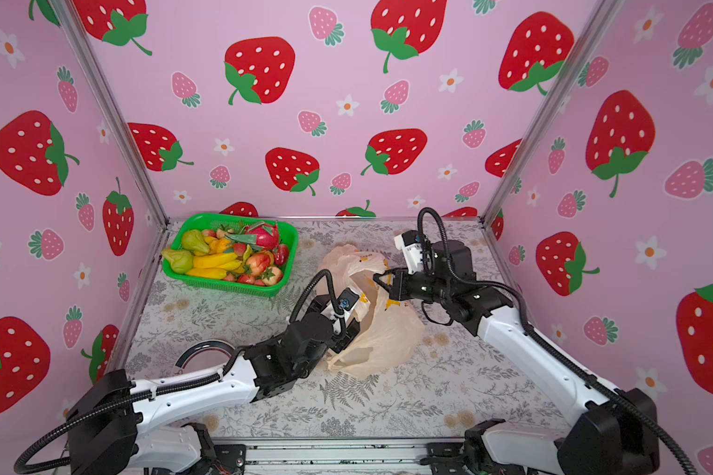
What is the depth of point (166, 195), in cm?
118.2
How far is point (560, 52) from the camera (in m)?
0.85
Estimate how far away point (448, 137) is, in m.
1.04
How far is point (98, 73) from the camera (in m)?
0.85
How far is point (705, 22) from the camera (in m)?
0.58
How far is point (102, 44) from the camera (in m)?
0.83
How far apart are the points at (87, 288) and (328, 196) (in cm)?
77.0
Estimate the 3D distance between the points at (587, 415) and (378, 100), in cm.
83.2
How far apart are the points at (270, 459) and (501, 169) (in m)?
1.09
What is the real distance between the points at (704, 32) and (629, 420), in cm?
66.4
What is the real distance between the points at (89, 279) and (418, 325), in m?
0.83
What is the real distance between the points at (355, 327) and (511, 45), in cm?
78.6
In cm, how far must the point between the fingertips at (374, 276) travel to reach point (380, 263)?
5.0
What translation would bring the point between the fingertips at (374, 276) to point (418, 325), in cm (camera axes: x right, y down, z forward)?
11.3, 12.2, 2.9
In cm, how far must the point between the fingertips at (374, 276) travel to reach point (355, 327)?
16.9
